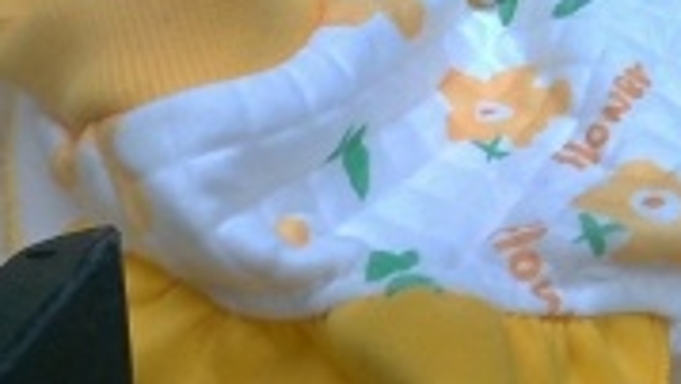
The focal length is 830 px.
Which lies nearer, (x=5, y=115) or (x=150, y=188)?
(x=150, y=188)

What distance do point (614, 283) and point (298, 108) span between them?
60 mm

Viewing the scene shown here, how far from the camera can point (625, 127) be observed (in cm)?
15.3

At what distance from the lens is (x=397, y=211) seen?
14.5cm

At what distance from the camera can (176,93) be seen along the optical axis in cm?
12.5

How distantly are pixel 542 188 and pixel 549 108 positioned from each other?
28 millimetres

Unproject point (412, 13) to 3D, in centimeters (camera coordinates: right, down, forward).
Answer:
(1.4, -3.4, 15.8)

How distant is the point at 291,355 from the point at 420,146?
5.0 cm

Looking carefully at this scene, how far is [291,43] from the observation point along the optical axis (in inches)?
5.46

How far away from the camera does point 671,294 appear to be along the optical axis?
0.141 m

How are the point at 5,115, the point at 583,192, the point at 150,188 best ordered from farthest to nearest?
1. the point at 5,115
2. the point at 583,192
3. the point at 150,188

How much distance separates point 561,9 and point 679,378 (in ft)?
0.262

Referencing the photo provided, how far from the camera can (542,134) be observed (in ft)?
0.533

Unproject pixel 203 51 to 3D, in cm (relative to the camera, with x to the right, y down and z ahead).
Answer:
(-2.1, -2.2, 13.1)

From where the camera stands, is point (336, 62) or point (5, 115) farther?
point (5, 115)

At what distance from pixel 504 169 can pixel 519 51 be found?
3.9 cm

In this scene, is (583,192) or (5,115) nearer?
(583,192)

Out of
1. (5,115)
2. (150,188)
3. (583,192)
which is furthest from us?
(5,115)

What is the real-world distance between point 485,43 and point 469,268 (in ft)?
0.249

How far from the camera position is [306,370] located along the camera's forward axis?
13.1 centimetres

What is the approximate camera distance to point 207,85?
0.125 m

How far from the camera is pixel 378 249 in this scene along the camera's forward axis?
12.9 cm

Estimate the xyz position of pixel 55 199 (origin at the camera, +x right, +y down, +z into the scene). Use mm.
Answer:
(-57, 2, 166)
